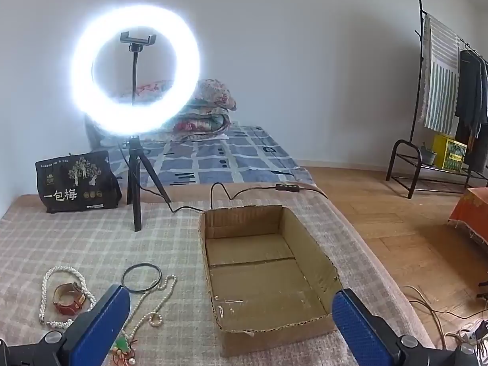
Query: Tell me which of the dark bag near (73, 182) and the cardboard box near (272, 282) is more distant from the lens. Answer in JSON.
Result: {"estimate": "dark bag"}
Query: If I'm looking through this camera, how far away is the red-strapped watch near (66, 289)? Give it in m. Answer in JSON.
Result: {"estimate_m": 0.333}
Query: Measure the width of the cardboard box near (272, 282) from the image. Give it in m. Answer in JSON.
Result: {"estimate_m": 0.190}
Query: From the camera, how far is the tripod near (137, 155)? Give it in m. Answer in JSON.
Result: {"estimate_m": 0.502}
Query: How far off is the dark bag near (73, 182) from the cardboard box near (272, 282)? Give it in m. Answer in JSON.
Result: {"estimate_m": 0.531}
